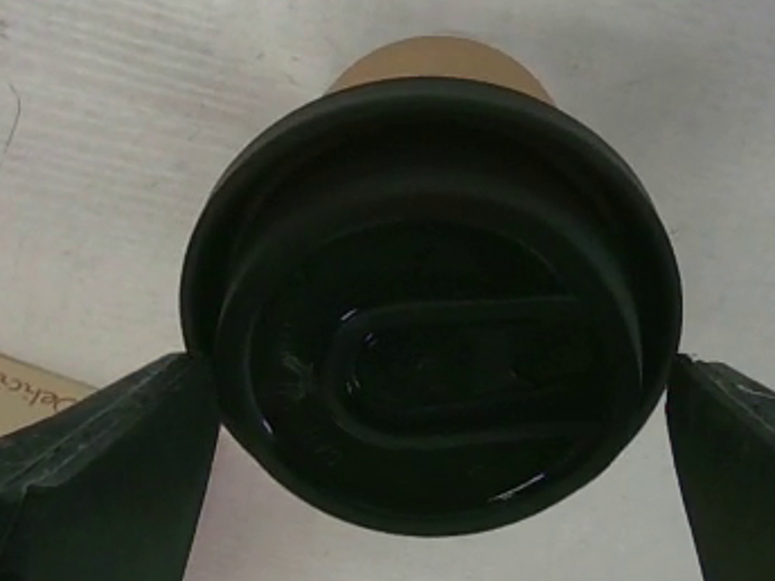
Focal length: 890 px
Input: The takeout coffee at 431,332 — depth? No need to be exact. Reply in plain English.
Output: The scene depth at the takeout coffee at 431,332 is 6 inches.
